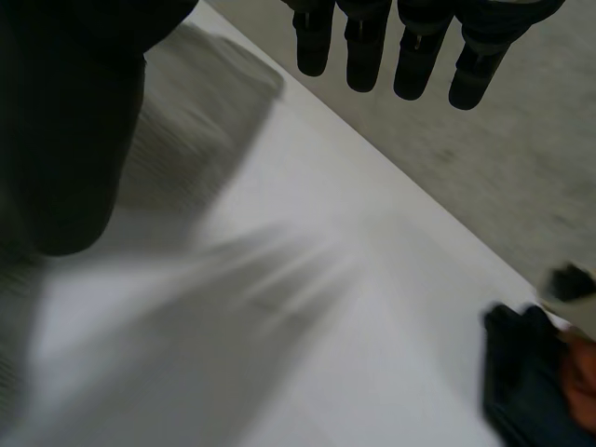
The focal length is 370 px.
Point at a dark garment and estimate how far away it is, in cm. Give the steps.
Pixel: (524, 402)
Endpoints: (483, 396), (558, 372)
Span in pixels = √((558 - 483)² + (396 - 372)²) = 79 px
Physical span ≈ 5.9 cm
Depth = focal length × physical span / span in pixels = 370 × 5.9 / 79 = 27.6 cm
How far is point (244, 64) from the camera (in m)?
0.610
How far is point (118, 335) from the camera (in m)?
0.182
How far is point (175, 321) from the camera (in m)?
0.204
